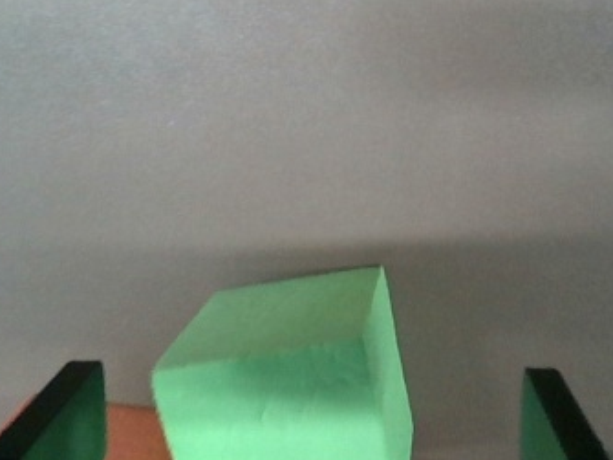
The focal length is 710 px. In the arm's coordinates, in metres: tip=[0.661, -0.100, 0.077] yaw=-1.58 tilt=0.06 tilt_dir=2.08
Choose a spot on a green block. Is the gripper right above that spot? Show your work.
Green block: pixel (282, 402)
Where the gripper would land: (324, 363)
Offset right in the image ≈ -0.011 m
Offset up in the image ≈ -0.011 m
Image right, in the arm's axes = (cos(yaw), sin(yaw)) = (cos(-1.58), sin(-1.58)) = (-0.009, -1.000)
Image up, in the arm's axes = (-sin(yaw), cos(yaw)) = (1.000, -0.009)
Move = offset right * image right + offset up * image up = -0.011 * (-0.009, -1.000) + (-0.011) * (1.000, -0.009) = (-0.011, 0.011) m
Goal = tip + move = (0.661, -0.100) + (-0.011, 0.011) = (0.650, -0.089) m
Length of the move = sqrt((-0.011)^2 + 0.011^2) = 0.016 m
Lined up (within 0.02 m)? 0.016 < 0.02, so yes
